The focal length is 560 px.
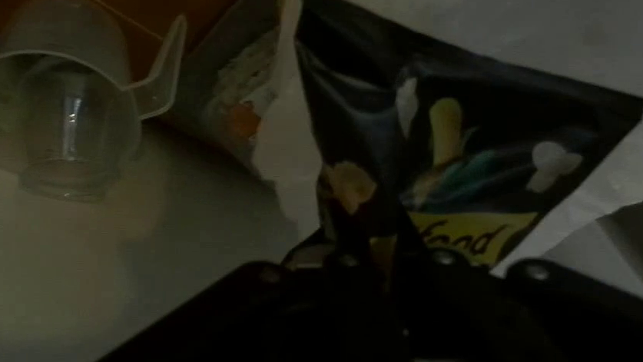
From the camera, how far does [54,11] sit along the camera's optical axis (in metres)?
0.434

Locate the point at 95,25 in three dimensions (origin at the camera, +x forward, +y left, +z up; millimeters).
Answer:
(445, 186, 128)

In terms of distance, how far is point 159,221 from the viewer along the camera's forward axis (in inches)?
21.20

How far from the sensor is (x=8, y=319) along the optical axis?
0.386m

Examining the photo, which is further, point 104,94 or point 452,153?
point 104,94

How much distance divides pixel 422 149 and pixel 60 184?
0.365 meters

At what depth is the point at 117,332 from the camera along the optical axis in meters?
0.449

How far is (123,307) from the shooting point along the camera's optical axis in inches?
18.28

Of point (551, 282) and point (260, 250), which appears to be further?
point (260, 250)

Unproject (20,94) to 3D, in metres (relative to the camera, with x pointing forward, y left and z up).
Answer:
(0.451, 0.254, 0.073)

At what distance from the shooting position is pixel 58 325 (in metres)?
0.413

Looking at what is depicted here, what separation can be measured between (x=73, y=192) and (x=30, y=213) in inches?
1.45

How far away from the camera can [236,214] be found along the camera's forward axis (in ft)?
2.054

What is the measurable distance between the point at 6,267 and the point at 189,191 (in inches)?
8.49

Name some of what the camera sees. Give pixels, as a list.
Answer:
- clear jug (54, 92)

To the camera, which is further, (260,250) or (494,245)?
(260,250)

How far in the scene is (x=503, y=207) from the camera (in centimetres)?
18.5

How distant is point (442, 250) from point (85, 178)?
0.378m
